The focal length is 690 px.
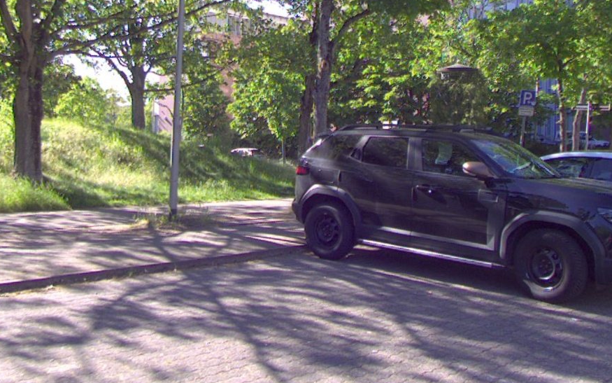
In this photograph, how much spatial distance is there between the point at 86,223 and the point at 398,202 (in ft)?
15.8

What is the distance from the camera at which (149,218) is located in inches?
412

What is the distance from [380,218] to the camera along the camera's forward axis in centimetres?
831

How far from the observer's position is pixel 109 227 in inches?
394

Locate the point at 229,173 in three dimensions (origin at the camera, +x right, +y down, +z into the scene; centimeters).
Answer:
(-224, -50, 2007)

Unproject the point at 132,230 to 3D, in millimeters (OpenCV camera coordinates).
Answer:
(-2469, 536, 9714)

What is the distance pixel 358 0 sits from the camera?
13.1 metres

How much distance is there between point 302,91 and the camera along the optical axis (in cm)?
4800

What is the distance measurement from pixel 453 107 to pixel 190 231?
53.7ft

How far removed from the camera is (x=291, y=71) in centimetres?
2134

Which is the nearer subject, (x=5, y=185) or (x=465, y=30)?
(x=5, y=185)

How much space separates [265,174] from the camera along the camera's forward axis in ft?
69.2

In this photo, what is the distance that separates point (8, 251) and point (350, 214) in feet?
13.2

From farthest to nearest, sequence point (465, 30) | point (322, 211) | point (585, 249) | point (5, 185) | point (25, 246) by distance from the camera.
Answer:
point (465, 30) → point (5, 185) → point (322, 211) → point (25, 246) → point (585, 249)

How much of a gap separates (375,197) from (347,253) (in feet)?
2.81

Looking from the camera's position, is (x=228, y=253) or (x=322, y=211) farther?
(x=322, y=211)

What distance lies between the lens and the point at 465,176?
7.72m

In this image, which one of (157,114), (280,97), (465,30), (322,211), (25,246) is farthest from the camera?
(157,114)

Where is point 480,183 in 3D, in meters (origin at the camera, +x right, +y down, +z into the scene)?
(1.79, -0.09, 7.60)

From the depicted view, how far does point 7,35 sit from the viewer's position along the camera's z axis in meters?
13.5

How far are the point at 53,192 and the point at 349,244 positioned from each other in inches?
283

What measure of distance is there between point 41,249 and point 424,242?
4.34 metres

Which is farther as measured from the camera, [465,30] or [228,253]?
[465,30]
